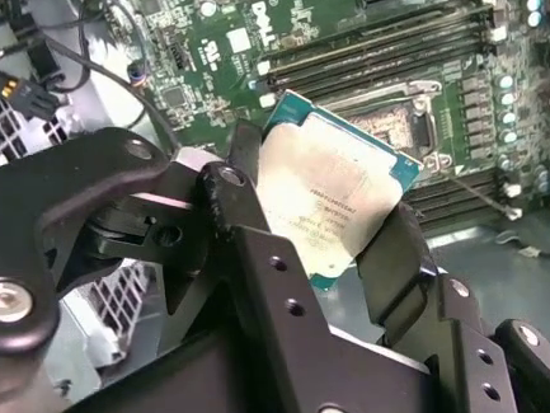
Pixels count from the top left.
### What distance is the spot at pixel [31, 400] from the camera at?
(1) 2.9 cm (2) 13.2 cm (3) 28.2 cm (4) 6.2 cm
(4)

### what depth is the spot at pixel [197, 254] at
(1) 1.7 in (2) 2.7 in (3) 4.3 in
(3)

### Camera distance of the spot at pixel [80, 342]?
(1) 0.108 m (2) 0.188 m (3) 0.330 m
(3)

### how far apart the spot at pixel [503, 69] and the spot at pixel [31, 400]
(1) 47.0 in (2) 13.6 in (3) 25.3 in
(2)

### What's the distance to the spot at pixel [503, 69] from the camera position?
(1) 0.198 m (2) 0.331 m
(2)

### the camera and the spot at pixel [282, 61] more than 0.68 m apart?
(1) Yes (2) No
(2)

